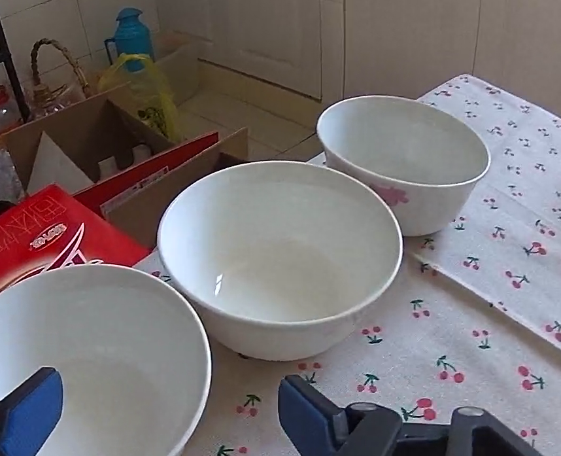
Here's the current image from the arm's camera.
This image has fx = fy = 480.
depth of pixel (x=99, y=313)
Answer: About 198 mm
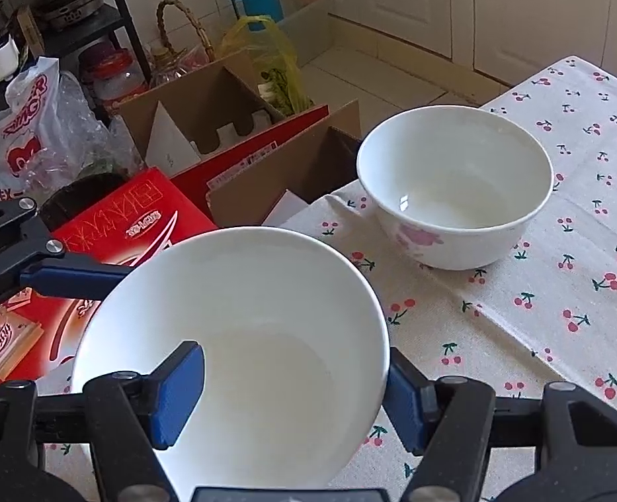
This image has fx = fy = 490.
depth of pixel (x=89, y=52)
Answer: About 1331 mm
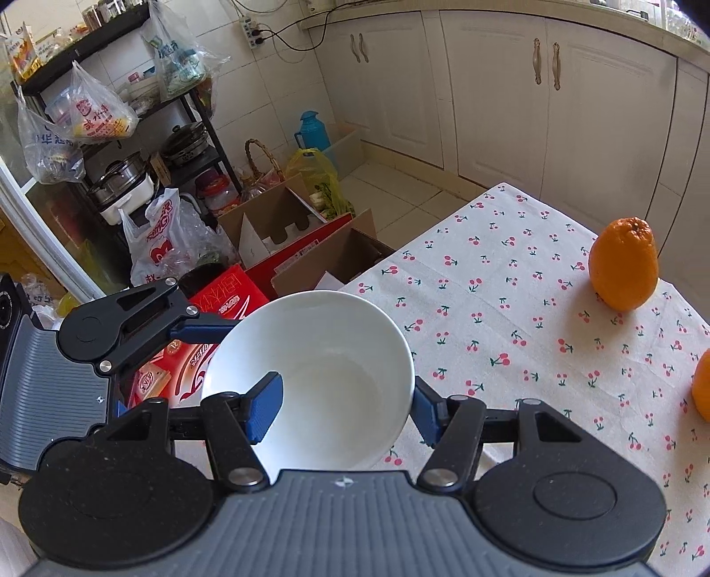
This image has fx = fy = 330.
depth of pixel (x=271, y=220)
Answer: About 1035 mm
